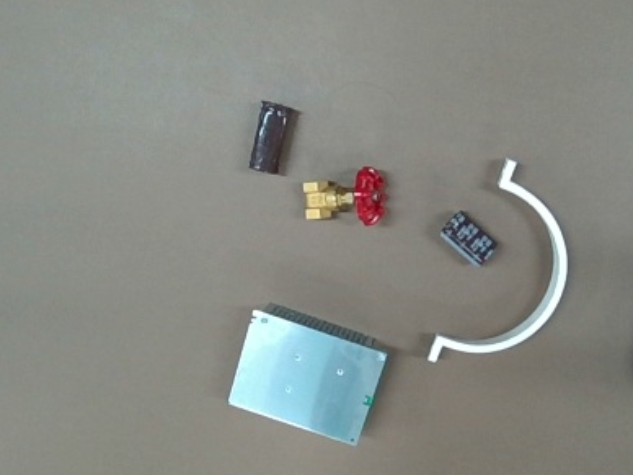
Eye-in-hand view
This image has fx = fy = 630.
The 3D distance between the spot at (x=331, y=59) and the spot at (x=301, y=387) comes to 302 millimetres.
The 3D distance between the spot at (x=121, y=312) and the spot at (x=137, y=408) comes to 103 millimetres.
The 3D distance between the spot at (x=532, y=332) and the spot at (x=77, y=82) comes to 484 millimetres.
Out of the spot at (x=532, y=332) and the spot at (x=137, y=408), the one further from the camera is the spot at (x=137, y=408).
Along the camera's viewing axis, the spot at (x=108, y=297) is 653 millimetres out.
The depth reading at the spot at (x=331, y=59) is 586 millimetres.
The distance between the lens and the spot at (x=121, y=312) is 652 millimetres.
